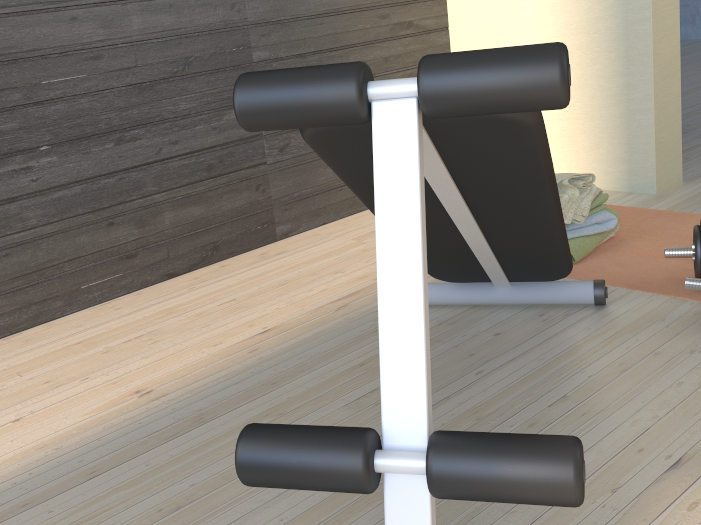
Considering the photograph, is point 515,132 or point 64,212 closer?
point 515,132

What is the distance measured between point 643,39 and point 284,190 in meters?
1.35

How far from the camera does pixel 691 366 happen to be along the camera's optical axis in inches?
74.6

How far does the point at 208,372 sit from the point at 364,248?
98 cm

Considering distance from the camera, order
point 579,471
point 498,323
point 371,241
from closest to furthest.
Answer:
point 579,471 → point 498,323 → point 371,241

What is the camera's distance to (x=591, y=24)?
3192 millimetres

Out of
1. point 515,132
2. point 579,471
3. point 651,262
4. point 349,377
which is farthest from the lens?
point 651,262

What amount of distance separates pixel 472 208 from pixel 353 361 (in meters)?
0.61

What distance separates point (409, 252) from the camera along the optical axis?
45.1 inches

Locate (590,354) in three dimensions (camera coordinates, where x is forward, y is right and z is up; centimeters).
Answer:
(200, 53, -20)

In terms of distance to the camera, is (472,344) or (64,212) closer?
(472,344)

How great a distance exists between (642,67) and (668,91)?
0.49 feet

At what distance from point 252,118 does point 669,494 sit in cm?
90

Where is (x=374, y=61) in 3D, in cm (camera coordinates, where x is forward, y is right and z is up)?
(337, 9, 77)

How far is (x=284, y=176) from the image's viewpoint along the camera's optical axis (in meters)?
3.14

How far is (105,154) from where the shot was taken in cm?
263

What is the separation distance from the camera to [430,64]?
3.63 feet

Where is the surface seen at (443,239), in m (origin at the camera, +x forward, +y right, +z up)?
(1.85, 0.19, 0.05)

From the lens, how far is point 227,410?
1.91 m

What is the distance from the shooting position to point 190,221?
9.47 ft

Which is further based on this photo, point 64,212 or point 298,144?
point 298,144

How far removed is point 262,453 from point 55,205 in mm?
1634

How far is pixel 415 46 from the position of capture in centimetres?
352
